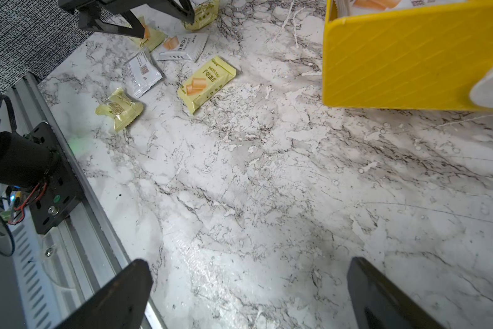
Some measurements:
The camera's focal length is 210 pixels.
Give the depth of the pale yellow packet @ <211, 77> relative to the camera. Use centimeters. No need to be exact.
Roughly 30 cm.
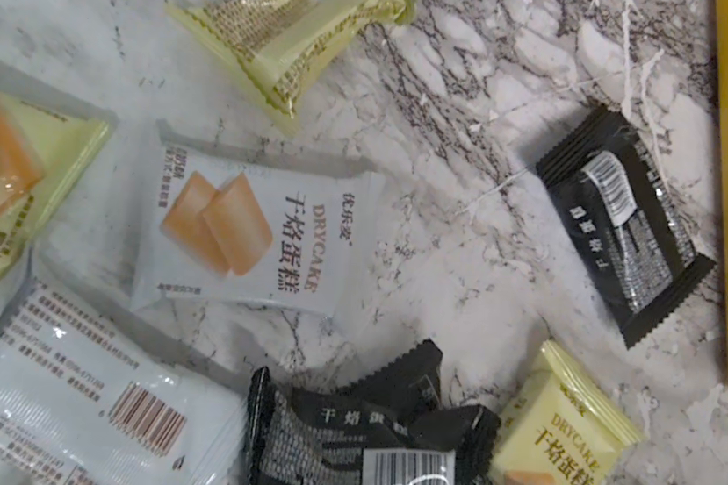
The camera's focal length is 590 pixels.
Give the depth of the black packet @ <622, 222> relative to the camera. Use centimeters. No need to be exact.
Roughly 22 cm.
